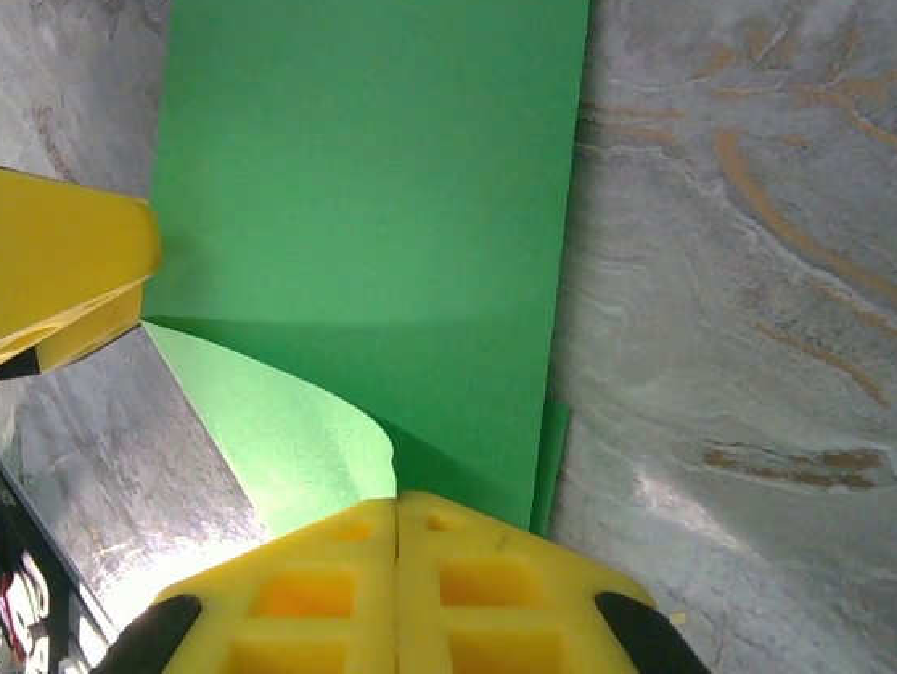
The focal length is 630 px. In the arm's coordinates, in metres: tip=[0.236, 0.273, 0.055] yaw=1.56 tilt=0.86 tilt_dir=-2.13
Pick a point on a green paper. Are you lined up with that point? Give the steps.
Green paper: at (373, 74)
Spot straight below the gripper: (510, 477)
Offset right in the picture ~ -0.024 m
Offset up in the picture ~ 0.077 m
Picture right, in the arm's axes = (cos(yaw), sin(yaw)) = (cos(1.56), sin(1.56)) = (0.011, 1.000)
Picture up, in the arm's axes = (-sin(yaw), cos(yaw)) = (-1.000, 0.011)
Move = offset right * picture right + offset up * picture up = -0.024 * (0.011, 1.000) + 0.077 * (-1.000, 0.011) = (-0.077, -0.023) m
New position = tip + move = (0.236, 0.273) + (-0.077, -0.023) = (0.159, 0.250) m
Distance to move = sqrt((-0.077)**2 + (-0.023)**2) = 0.080 m
Lined up (within 0.02 m)? 0.080 >= 0.02, so no
